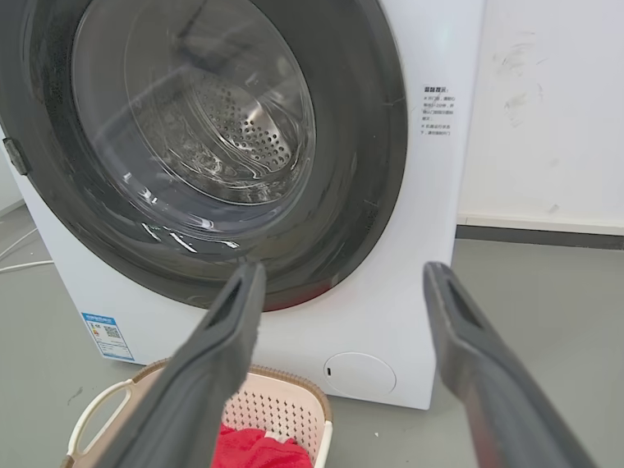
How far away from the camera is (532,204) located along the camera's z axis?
1020 mm

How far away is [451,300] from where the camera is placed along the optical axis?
9.5 cm

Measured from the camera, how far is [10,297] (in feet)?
3.478

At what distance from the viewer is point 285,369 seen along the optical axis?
2.197ft

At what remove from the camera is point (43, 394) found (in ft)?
2.547

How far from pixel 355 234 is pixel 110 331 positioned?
53.3 cm

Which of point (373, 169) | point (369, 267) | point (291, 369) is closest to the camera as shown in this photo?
point (373, 169)

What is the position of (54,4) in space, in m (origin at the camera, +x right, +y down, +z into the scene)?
(-0.270, -0.241, 0.442)

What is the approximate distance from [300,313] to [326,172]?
0.784ft

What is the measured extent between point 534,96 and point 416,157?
2.144 feet

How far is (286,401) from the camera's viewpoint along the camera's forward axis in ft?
1.935

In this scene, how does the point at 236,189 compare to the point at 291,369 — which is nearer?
the point at 236,189

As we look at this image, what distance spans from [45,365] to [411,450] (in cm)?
74.2

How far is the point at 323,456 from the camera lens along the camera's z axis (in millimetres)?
443

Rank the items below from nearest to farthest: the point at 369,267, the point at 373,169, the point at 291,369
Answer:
the point at 373,169, the point at 369,267, the point at 291,369

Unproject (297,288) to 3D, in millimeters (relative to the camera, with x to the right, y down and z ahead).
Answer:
(-19, 69, 512)

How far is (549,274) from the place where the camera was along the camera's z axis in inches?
38.02

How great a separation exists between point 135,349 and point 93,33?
521 mm

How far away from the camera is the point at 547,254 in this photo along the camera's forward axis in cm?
103.8

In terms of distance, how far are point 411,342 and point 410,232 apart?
0.185 metres

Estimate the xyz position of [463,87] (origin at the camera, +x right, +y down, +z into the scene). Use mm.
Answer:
(144, -140, 385)

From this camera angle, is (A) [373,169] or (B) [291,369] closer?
(A) [373,169]

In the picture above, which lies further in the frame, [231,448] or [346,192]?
[231,448]
